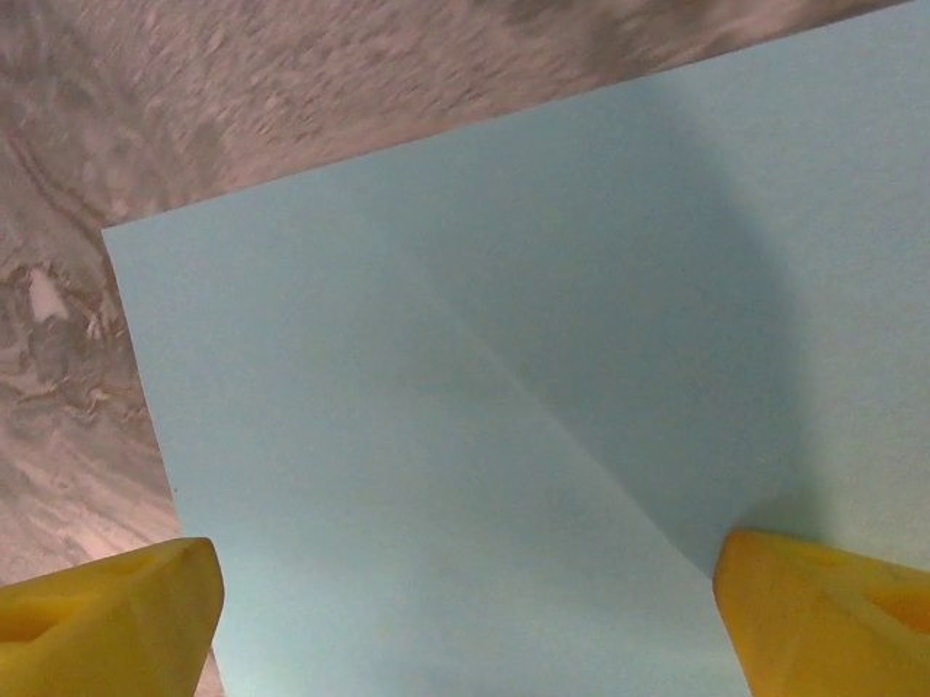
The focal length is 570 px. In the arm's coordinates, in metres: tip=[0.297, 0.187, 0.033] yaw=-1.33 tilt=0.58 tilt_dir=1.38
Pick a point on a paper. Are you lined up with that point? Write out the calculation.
Paper: at (480, 378)
Where the gripper would land: (525, 511)
Offset right in the picture ≈ -0.009 m
Offset up in the picture ≈ 0.026 m
Picture right, in the arm's axes = (cos(yaw), sin(yaw)) = (cos(-1.33), sin(-1.33)) = (0.238, -0.971)
Picture up, in the arm's axes = (-sin(yaw), cos(yaw)) = (0.971, 0.238)
Move = offset right · picture right + offset up · picture up = -0.009 · (0.238, -0.971) + 0.026 · (0.971, 0.238) = (0.023, 0.015) m
New position = tip + move = (0.297, 0.187) + (0.023, 0.015) = (0.320, 0.202) m
Length of the move = √(0.023² + 0.015²) = 0.027 m
Lined up (within 0.02 m)? 0.027 ≥ 0.02, so no
